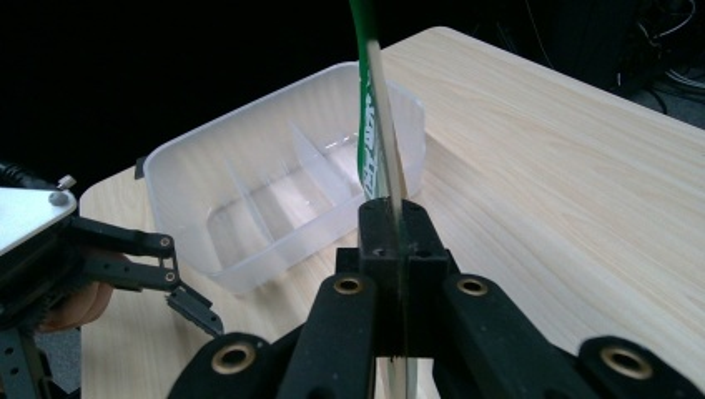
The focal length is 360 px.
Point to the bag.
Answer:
[378,115]

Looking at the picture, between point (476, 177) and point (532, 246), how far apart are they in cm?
9.3

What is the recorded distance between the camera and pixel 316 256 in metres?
0.34

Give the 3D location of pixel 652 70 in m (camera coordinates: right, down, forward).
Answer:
(1.085, -0.465, 1.296)

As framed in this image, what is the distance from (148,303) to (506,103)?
0.45 m

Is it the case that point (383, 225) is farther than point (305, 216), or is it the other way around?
point (305, 216)

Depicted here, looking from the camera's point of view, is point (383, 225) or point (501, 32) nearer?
point (383, 225)

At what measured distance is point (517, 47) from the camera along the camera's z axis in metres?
1.36

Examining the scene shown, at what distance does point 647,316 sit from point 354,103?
0.32 m

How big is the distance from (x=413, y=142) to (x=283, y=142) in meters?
0.14

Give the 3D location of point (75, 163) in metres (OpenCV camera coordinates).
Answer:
(-0.685, -0.088, 0.889)

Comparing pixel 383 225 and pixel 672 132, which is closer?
pixel 383 225

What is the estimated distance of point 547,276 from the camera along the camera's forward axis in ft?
0.93

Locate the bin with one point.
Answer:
[283,187]

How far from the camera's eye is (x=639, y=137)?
361 mm

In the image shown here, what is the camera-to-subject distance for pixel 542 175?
13.87 inches

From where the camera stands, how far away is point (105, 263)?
0.680ft

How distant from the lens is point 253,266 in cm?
29.6

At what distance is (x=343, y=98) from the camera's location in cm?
40.4
